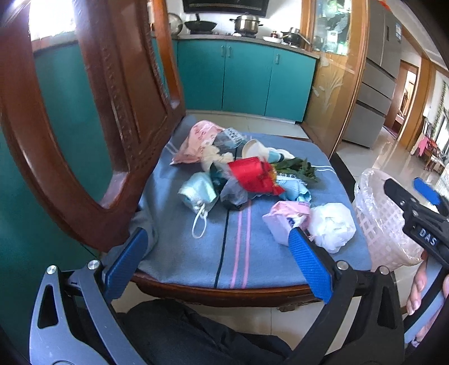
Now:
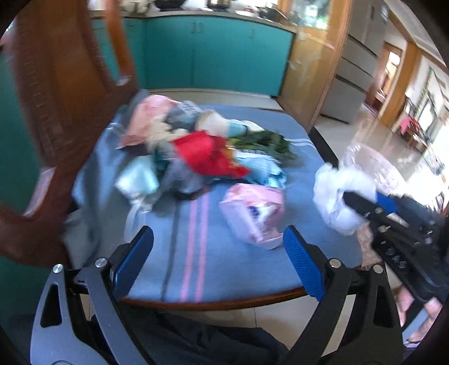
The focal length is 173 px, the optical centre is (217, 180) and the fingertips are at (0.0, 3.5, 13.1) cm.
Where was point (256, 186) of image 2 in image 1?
[291, 202]
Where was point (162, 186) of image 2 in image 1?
[218, 197]
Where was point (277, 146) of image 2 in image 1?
[306, 171]
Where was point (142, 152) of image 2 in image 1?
[199, 169]
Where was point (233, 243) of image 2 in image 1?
[271, 244]
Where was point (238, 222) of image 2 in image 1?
[279, 230]
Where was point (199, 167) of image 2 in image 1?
[247, 185]
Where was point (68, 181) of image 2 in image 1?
[139, 186]
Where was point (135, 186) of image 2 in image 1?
[198, 196]
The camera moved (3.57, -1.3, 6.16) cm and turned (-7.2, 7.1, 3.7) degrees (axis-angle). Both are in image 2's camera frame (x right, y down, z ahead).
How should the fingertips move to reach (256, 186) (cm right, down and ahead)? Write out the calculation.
Match in image 1: (291, 202)
Lens distortion: too large to triangulate
Depth by eye ≈ 17.6 cm
Right of the camera = (x − centre x) × depth ÷ focal length = (256 − 217) × 17.6 ÷ 173 = 4.0 cm
Down from the camera = (y − centre y) × depth ÷ focal length = (186 − 180) × 17.6 ÷ 173 = 0.6 cm
From the fingertips = (right, down, depth) − fingertips = (4.0, 0.6, 17.6) − (0.0, 3.5, 13.1) = (4.0, -2.9, 4.5) cm
Between the fingers? no
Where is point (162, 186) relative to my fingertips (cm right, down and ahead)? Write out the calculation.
Match in image 1: (218, 197)
Lens distortion: small
With the camera's turn undone = (218, 197) rotated by (7.2, -7.1, -3.7) degrees = (197, 176)
Parallax in x = 197 − 162 = 35 px
Pixels from centre = 197 − 217 = -20 px
Depth = (focal length × move right − pixels from centre × move ahead) ÷ parallax = (173 × 3.57 − (-20) × 6.16) ÷ 35 = (617.61 − (-123.2)) ÷ 35 = 740.81 ÷ 35 = 21.2 cm
Right of the camera ≈ -7.0 cm
Down from the camera ≈ 0.6 cm
From the fingertips = (right, down, depth) − fingertips = (-7.0, 0.6, 21.2) − (0.0, 3.5, 13.1) = (-7.0, -2.9, 8.1) cm
Between the fingers? no
